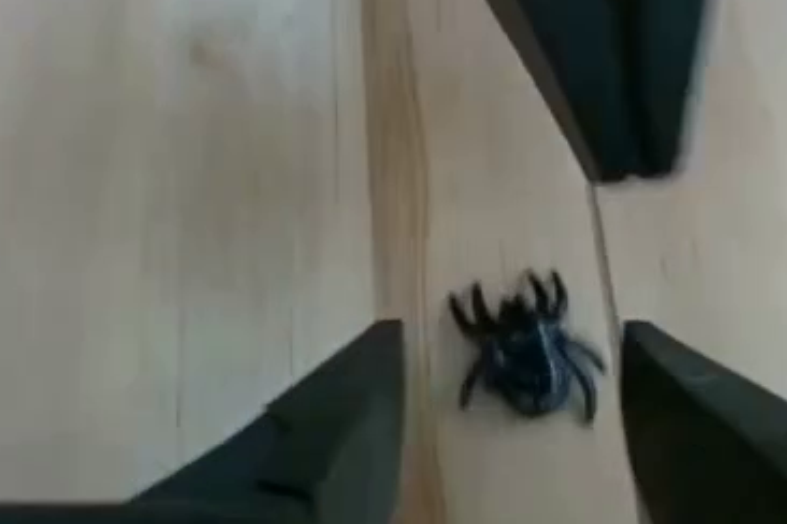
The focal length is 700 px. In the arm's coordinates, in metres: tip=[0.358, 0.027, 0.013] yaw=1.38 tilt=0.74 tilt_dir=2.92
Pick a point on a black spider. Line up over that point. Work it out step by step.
Black spider: at (530, 366)
Where the gripper would land: (512, 390)
Gap right in the picture ≈ 0.004 m
Gap up in the picture ≈ 0.005 m
Picture right, in the arm's axes = (cos(yaw), sin(yaw)) = (cos(1.38), sin(1.38)) = (0.190, 0.982)
Picture up, in the arm's axes = (-sin(yaw), cos(yaw)) = (-0.982, 0.190)
Move = gap right * picture right + gap up * picture up = 0.004 * (0.190, 0.982) + 0.005 * (-0.982, 0.190) = (-0.004, 0.005) m
Target = tip + move = (0.358, 0.027) + (-0.004, 0.005) = (0.354, 0.032) m
Length of the move = sqrt((-0.004)^2 + 0.005^2) = 0.006 m
Lined up before moving (within 0.02 m)? 0.006 < 0.02, so yes
